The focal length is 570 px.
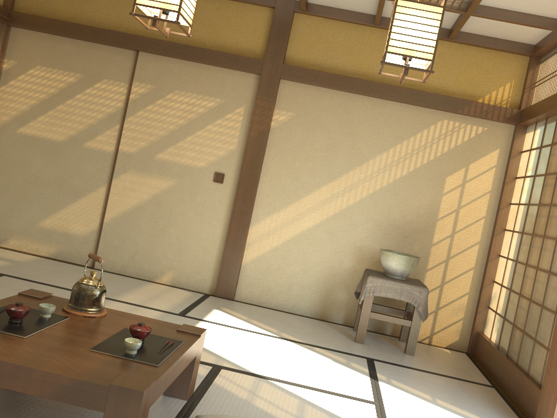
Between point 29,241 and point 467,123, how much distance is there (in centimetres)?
454

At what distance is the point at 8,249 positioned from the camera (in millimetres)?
5841

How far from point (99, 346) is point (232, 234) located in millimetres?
3140

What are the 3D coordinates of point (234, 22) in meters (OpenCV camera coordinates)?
(-0.43, -1.85, 5.65)

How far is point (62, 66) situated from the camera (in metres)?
5.87

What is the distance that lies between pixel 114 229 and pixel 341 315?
243 cm

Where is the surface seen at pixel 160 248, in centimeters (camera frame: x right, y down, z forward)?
(-118, 40, 577)

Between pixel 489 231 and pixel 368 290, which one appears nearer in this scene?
pixel 368 290

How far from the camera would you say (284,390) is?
3.42 meters

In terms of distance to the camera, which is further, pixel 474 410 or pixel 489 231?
pixel 489 231

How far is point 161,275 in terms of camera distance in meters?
5.77

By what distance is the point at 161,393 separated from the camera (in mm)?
2379

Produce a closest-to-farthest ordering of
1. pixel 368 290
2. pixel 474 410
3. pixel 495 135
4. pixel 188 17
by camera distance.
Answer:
pixel 188 17 → pixel 474 410 → pixel 368 290 → pixel 495 135

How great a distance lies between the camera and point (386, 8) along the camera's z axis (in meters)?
5.18

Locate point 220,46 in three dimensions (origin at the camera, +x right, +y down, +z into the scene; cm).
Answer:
(-58, -162, 567)

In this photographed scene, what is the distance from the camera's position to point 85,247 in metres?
5.88

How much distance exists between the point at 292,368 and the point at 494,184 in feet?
9.30

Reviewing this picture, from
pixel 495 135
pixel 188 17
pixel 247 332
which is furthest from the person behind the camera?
pixel 495 135

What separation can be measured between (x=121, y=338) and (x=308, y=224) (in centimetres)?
314

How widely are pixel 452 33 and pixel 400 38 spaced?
3.05 m

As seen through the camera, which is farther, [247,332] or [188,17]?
[247,332]

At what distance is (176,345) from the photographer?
8.95 feet

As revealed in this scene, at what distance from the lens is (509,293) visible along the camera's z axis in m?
4.86
